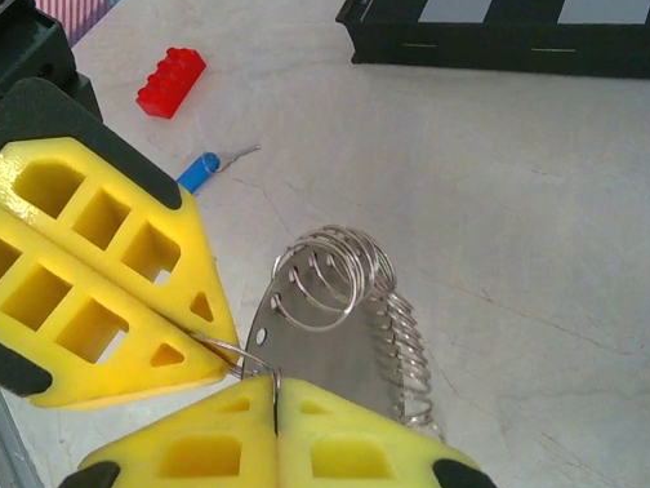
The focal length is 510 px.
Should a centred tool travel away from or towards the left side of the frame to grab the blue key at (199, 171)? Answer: Towards
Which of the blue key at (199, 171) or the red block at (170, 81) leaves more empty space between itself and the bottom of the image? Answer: The red block
